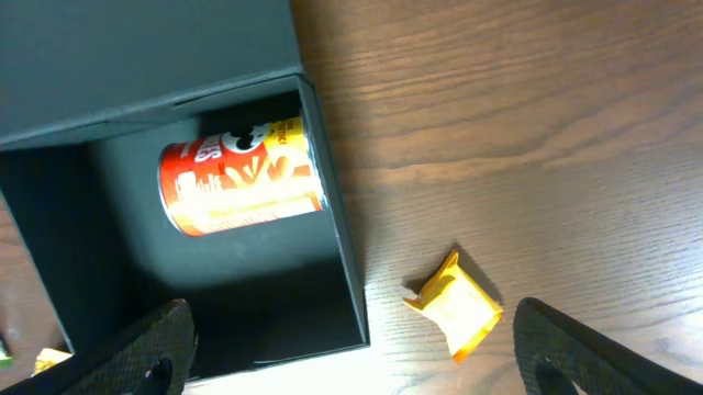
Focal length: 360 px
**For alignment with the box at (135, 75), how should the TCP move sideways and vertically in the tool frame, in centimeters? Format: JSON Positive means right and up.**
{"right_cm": -12.7, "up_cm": 4.9}

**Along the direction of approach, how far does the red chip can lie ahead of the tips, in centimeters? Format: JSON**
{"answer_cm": 13.4}

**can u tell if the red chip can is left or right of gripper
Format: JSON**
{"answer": "left"}

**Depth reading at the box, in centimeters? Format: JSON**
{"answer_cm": 21.0}

